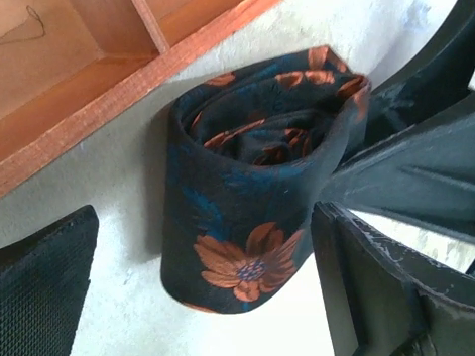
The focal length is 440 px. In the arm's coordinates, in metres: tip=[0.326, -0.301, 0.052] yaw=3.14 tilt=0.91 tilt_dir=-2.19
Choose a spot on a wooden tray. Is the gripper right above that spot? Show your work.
Wooden tray: pixel (6, 9)
Where the gripper would land: (211, 212)
Offset right in the image ≈ -0.054 m
Offset up in the image ≈ 0.067 m
Image right, in the arm's axes = (cos(yaw), sin(yaw)) = (cos(3.14), sin(3.14)) = (-1.000, 0.002)
Image up, in the arm's axes = (-sin(yaw), cos(yaw)) = (-0.002, -1.000)
Move = offset right · image right + offset up · image up = -0.054 · (-1.000, 0.002) + 0.067 · (-0.002, -1.000) = (0.054, -0.067) m
Goal = tip + move = (0.326, -0.301) + (0.054, -0.067) = (0.380, -0.368) m
Distance to move = √(0.054² + (-0.067)²) = 0.086 m
Lined up (within 0.02 m)? 0.086 ≥ 0.02, so no
